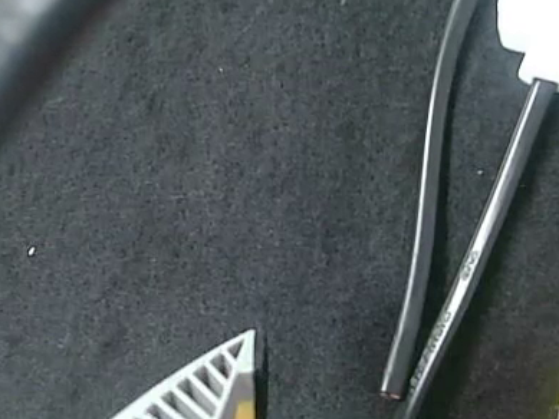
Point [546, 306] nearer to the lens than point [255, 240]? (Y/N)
Y
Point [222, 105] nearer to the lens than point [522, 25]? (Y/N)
N
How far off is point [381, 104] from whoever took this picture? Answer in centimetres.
15.1 centimeters, roughly.
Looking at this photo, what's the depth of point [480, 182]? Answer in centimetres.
Approximately 13.9 centimeters.
